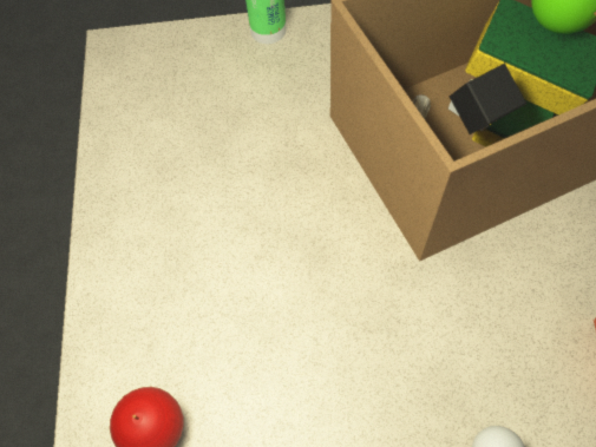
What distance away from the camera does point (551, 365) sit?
557mm

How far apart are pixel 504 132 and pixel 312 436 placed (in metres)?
0.333

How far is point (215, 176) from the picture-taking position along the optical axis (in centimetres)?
66.4

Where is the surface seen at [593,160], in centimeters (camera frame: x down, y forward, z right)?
(-5.9, 58.4, 28.0)

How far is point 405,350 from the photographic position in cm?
56.8

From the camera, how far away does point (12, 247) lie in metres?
1.579

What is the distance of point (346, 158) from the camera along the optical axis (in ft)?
2.188

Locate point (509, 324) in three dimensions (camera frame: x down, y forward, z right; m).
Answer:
(0.096, 0.575, 0.200)

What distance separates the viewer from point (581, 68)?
57.2 centimetres

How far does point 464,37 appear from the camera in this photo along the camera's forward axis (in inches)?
26.34

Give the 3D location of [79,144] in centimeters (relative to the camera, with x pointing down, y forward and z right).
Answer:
(-9.1, 69.2, -25.1)

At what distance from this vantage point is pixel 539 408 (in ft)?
1.771

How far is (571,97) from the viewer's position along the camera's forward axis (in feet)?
1.872
